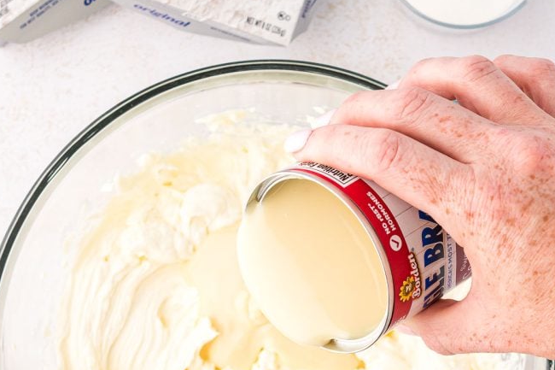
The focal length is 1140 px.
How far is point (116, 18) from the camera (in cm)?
52.8
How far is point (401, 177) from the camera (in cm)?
37.2
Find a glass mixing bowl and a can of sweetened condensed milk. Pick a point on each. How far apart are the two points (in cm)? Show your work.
Glass mixing bowl: pixel (34, 358), depth ≈ 51.7 cm
Can of sweetened condensed milk: pixel (341, 257), depth ≈ 42.7 cm
Offset across the image ≈ 14.0 cm
Depth offset = 51.7 - 42.7 = 9.0 cm
Distance = √(offset across the image² + depth offset²) = √(14.0² + 9.0²) = 16.6 cm
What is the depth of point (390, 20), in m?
0.526
